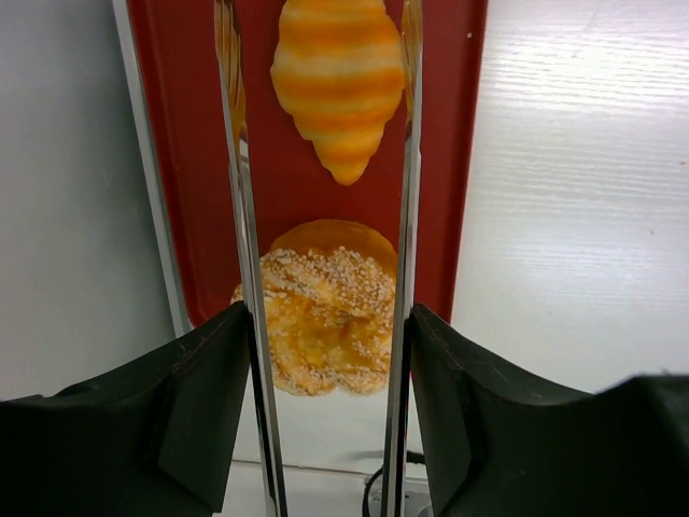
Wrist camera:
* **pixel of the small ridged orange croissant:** (x=339, y=81)
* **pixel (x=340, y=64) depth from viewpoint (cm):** 23.3
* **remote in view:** No
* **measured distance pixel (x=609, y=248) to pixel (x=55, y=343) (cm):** 43.3
